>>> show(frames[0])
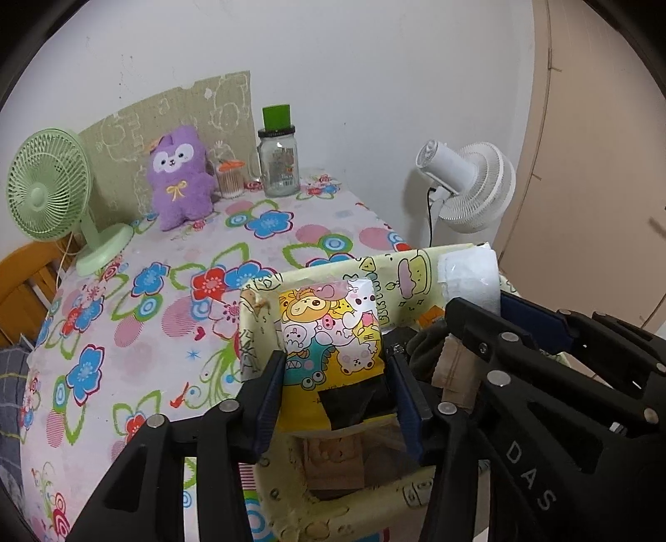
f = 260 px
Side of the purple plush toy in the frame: left.
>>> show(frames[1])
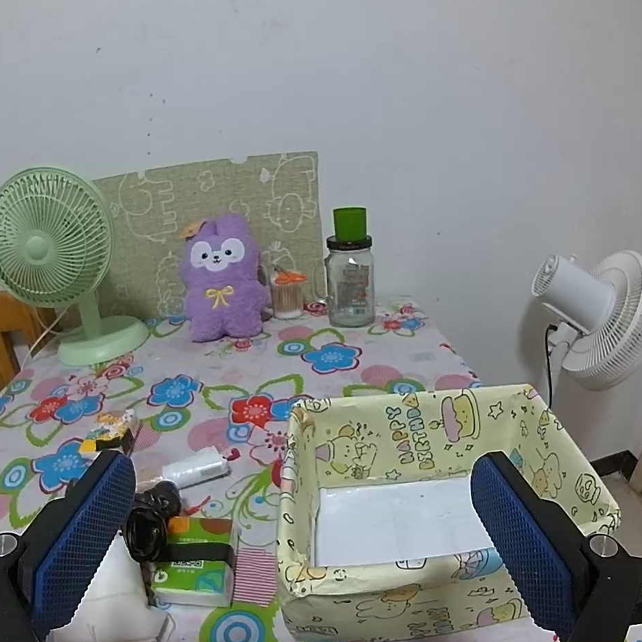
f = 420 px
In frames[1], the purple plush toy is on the left.
